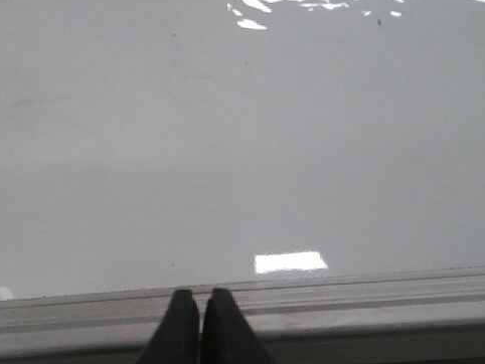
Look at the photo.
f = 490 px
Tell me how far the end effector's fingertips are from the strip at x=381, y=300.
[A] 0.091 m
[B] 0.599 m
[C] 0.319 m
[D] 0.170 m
A

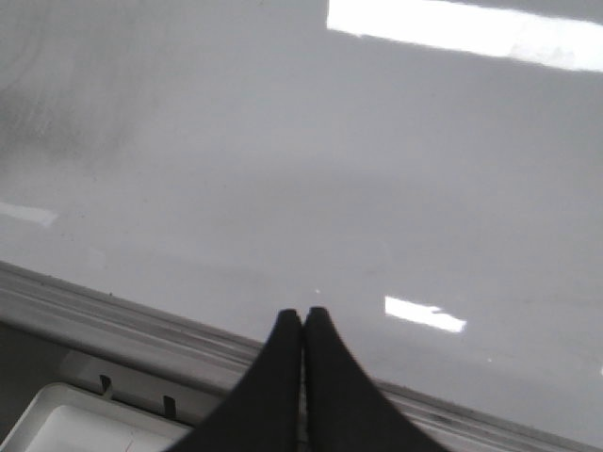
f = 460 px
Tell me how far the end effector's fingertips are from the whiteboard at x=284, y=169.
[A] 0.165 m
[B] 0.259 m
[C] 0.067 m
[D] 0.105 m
C

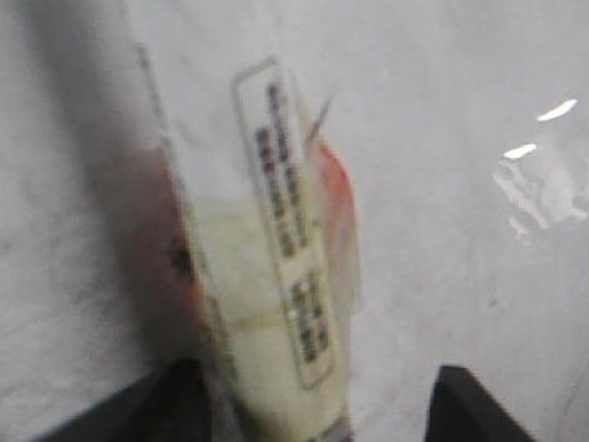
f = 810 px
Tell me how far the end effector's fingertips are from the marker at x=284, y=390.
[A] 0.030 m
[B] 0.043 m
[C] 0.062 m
A

